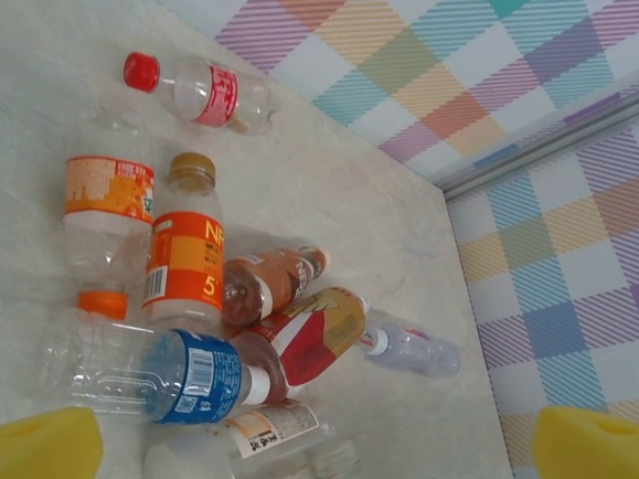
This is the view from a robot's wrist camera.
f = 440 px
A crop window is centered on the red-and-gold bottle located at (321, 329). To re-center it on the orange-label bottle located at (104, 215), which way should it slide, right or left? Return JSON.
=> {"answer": "left"}
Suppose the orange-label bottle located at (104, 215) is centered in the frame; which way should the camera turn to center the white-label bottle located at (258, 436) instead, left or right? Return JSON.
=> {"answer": "right"}
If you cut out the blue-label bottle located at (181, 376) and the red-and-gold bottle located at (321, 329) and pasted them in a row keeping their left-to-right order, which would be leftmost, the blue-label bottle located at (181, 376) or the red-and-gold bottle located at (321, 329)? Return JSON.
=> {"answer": "the blue-label bottle"}
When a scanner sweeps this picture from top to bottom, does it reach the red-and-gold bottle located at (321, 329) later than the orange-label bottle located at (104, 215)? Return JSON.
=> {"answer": "yes"}
